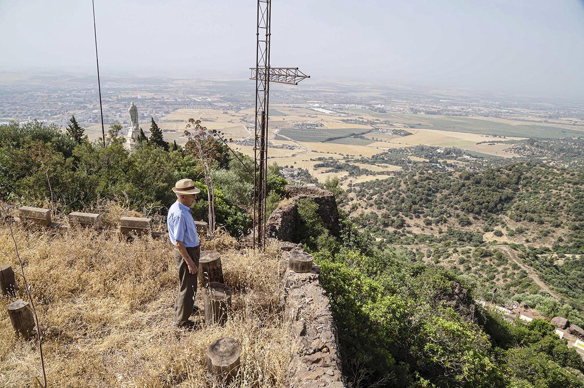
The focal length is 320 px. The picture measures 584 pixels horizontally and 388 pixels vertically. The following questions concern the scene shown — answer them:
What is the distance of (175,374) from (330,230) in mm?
11497

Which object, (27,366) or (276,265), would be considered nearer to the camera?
(27,366)

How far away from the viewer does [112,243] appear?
18.5 feet

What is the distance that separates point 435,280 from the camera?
517 inches

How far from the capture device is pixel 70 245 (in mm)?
5402

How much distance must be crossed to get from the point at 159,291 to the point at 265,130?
4101 millimetres

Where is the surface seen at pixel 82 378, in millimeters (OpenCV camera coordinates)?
(-2083, 1841, 3186)

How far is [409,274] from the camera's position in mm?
12086

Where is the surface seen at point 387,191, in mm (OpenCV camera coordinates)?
(16271, -375, 54656)

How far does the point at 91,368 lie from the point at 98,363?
72 mm

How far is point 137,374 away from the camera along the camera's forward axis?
10.1 ft

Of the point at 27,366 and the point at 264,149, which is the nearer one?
the point at 27,366

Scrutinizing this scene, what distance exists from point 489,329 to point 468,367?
39.2 feet

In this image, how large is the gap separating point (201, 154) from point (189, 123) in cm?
89

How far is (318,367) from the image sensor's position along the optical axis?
3277 millimetres

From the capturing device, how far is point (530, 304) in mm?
24656

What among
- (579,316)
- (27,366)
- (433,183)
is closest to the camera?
(27,366)

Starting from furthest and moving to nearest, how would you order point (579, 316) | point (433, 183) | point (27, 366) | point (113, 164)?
1. point (433, 183)
2. point (579, 316)
3. point (113, 164)
4. point (27, 366)

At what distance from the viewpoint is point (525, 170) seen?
5056 centimetres

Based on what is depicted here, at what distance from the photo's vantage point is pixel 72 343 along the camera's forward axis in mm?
3750

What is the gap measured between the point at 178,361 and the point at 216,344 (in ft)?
1.58

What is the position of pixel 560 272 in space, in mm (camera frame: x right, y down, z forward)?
(26414, 7735, 31453)
